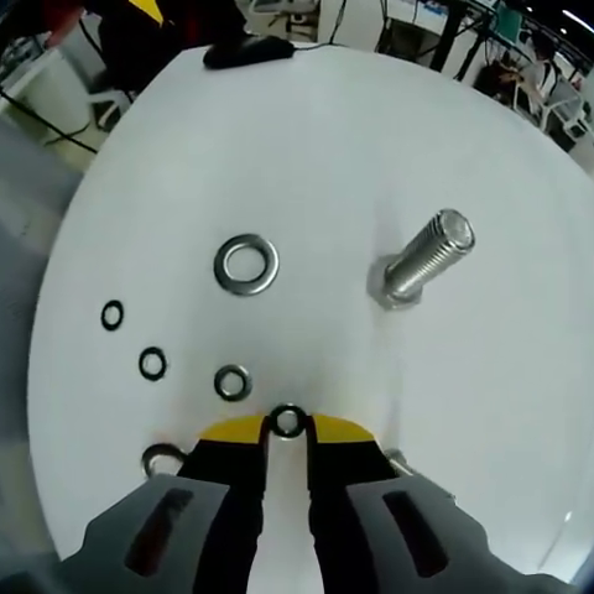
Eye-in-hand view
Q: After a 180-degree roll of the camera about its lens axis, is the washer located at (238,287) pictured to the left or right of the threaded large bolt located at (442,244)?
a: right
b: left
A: a
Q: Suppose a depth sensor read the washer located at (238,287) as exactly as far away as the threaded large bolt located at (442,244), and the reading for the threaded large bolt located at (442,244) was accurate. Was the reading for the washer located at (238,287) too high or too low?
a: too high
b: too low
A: b
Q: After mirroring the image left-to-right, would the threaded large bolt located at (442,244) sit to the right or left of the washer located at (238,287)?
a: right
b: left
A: b
